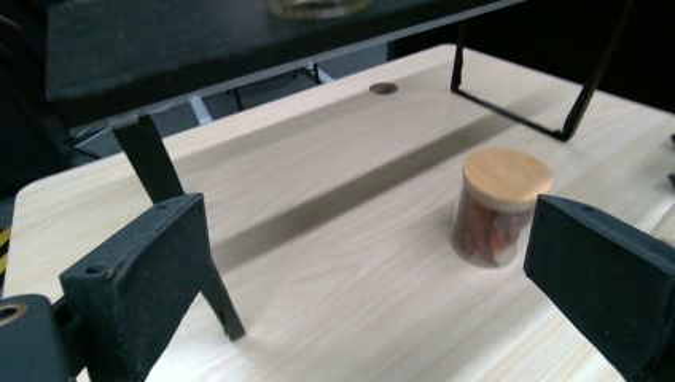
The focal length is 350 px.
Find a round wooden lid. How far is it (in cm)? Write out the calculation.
Location: (507, 177)
Opposite edges: (465, 179), (551, 179)
Size in the image = 551 − 465 = 86 px
Real size ≈ 6.7 cm
Distance = focal length × real size / size in the image = 350 × 6.7 / 86 = 27.3 cm
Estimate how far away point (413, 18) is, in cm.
19.9
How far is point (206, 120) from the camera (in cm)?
177.6
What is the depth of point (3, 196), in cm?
139.5
